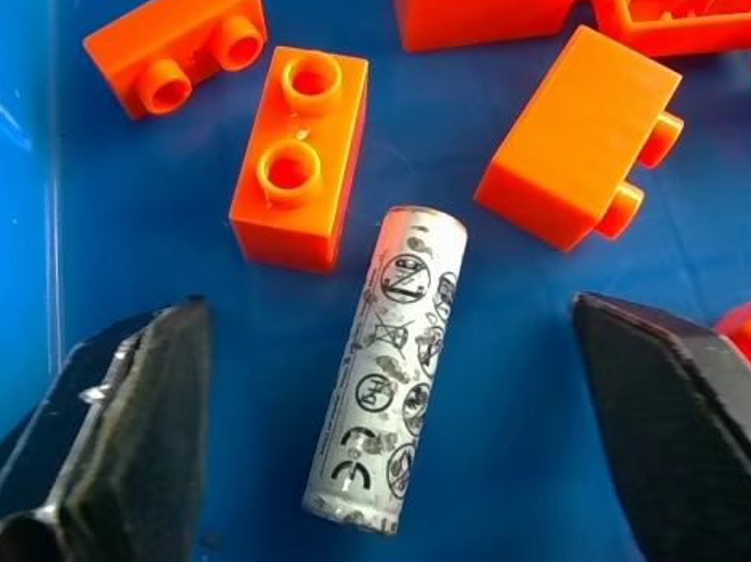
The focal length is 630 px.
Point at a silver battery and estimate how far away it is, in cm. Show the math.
Pixel: (391, 364)
Endpoints: (347, 523), (428, 209)
Apparent size = √((428 − 347)² + (523 − 209)²) = 324 px
Real size ≈ 4.7 cm
Depth = focal length × real size ÷ apparent size = 630 × 4.7 ÷ 324 = 9.1 cm
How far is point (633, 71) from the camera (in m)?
0.10
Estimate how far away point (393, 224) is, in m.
0.10
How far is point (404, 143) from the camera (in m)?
0.12
